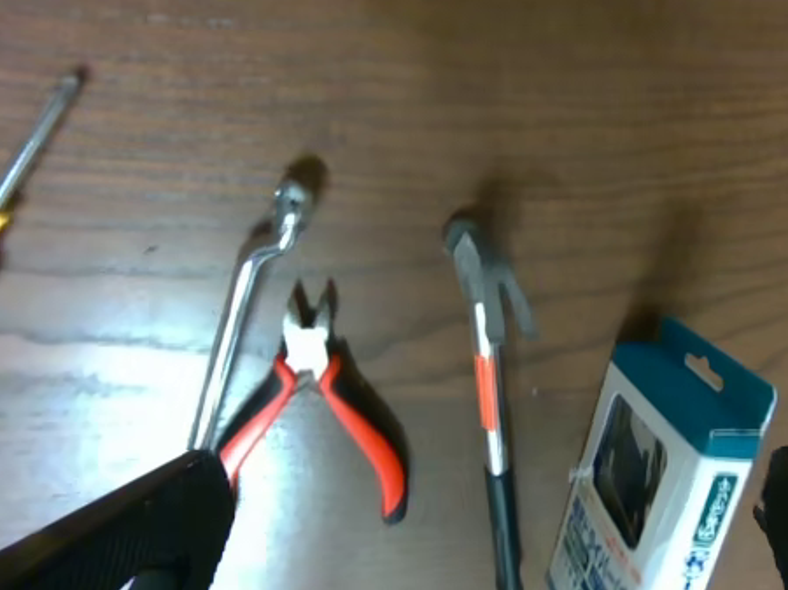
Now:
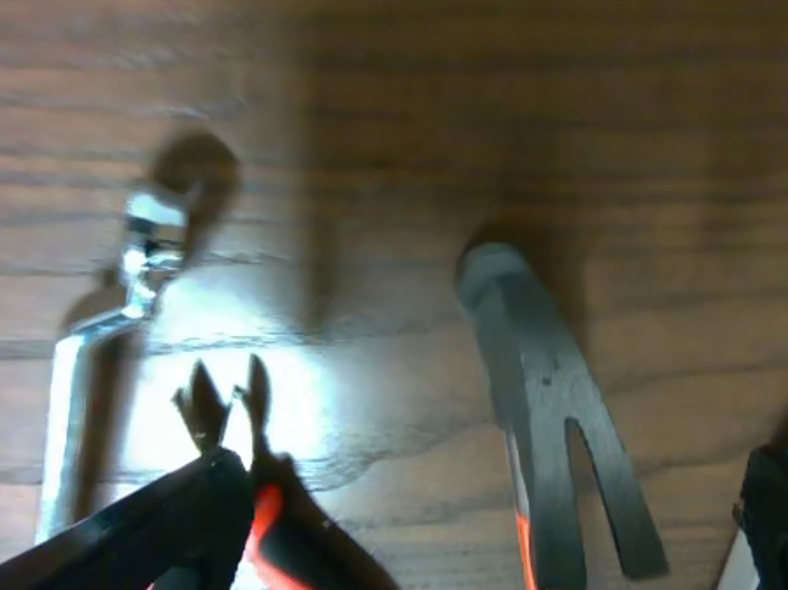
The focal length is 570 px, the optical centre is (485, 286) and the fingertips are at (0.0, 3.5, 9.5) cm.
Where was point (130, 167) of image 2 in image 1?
[275, 174]
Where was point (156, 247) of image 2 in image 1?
[297, 214]
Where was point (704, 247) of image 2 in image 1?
[573, 223]
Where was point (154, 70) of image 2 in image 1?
[292, 125]
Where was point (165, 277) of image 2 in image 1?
[300, 229]
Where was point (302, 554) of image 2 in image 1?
[349, 395]
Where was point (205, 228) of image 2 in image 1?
[315, 207]
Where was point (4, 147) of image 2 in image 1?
[211, 162]
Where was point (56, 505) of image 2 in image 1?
[218, 367]
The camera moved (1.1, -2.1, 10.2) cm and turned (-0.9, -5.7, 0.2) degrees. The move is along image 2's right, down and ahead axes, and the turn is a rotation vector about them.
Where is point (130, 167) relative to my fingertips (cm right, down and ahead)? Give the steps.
Same point in image 1: (275, 174)
Lens distortion: small
With the camera's turn undone = (275, 174) rotated by (0.9, 5.7, -0.2) degrees = (336, 169)
Parallax in x = 336 − 130 = 206 px
Pixels from centre = 336 − 485 = -149 px
Depth = (focal length × move right − pixels from centre × move ahead) / parallax = (570 × 1.1 − (-149) × 10.2) / 206 = (627 − (-1519.8)) / 206 = 2146.8 / 206 = 10.4 cm
Right of the camera = (x − centre x) × depth / focal length = (130 − 485) × 10.4 / 570 = -6.5 cm
Down from the camera = (y − centre y) × depth / focal length = (167 − 286) × 10.4 / 570 = -2.2 cm
From the fingertips = (right, down, depth) − fingertips = (-6.5, -2.2, 10.4) − (0.0, 3.5, 9.5) = (-6.5, -5.7, 0.9) cm
If I closed now, would that point be between the fingertips? no
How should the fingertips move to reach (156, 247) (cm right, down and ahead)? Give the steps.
Same point in image 1: (297, 214)
Lens distortion: small
With the camera's turn undone = (297, 214) rotated by (0.9, 5.7, -0.2) degrees = (357, 208)
Parallax in x = 357 − 156 = 201 px
Pixels from centre = 357 − 485 = -128 px
Depth = (focal length × move right − pixels from centre × move ahead) / parallax = (570 × 1.1 − (-128) × 10.2) / 201 = (627 − (-1305.6)) / 201 = 1932.6 / 201 = 9.6 cm
Right of the camera = (x − centre x) × depth / focal length = (156 − 485) × 9.6 / 570 = -5.5 cm
Down from the camera = (y − centre y) × depth / focal length = (247 − 286) × 9.6 / 570 = -0.7 cm
From the fingertips = (right, down, depth) − fingertips = (-5.5, -0.7, 9.6) − (0.0, 3.5, 9.5) = (-5.5, -4.2, 0.1) cm
If I closed now, would that point be between the fingertips? no
